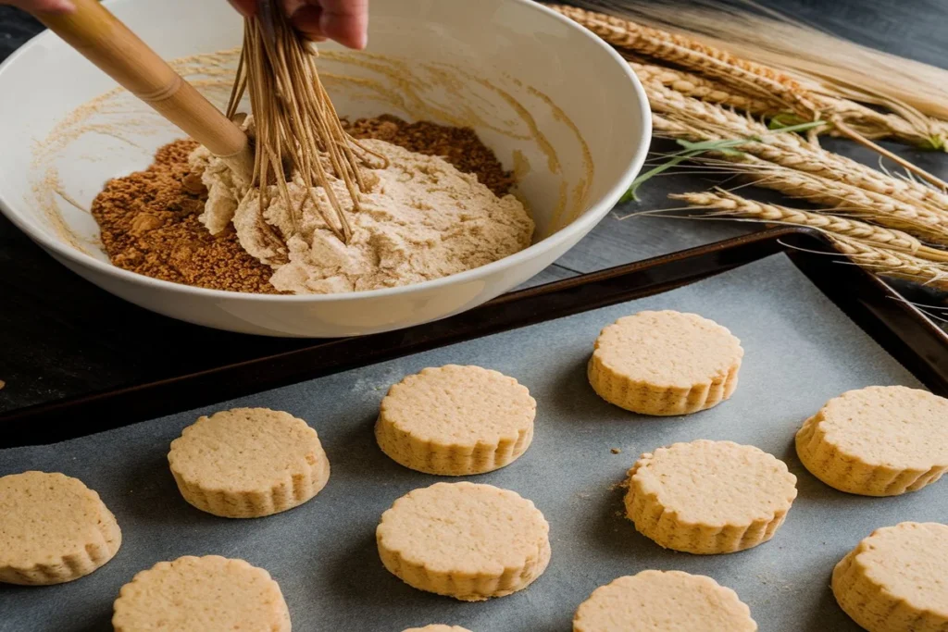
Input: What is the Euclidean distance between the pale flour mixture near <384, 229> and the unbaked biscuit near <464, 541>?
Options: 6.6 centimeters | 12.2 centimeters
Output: 12.2 centimeters
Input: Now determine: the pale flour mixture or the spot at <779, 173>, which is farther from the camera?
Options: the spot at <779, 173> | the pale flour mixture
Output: the spot at <779, 173>
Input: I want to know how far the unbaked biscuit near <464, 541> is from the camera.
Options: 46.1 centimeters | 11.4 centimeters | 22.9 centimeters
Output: 46.1 centimeters
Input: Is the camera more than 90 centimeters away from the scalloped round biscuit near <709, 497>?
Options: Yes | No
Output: No
